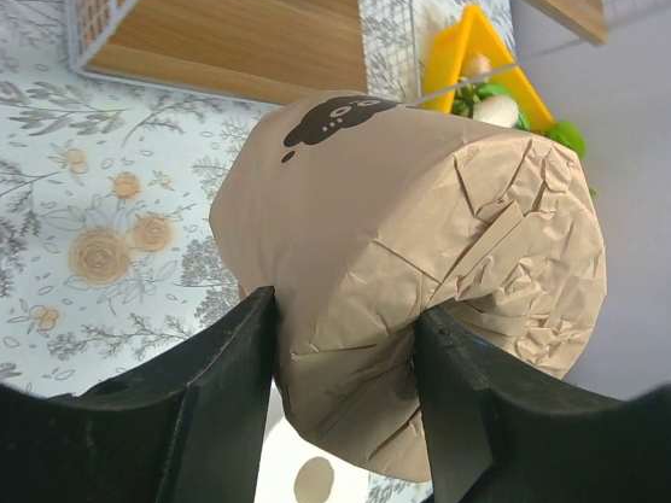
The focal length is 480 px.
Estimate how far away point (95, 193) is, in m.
0.331
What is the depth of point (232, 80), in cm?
40.2
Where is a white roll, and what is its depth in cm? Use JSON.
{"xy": [307, 487], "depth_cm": 32.7}
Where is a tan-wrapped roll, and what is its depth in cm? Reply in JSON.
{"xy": [377, 210], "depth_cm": 11.1}
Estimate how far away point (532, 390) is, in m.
0.071
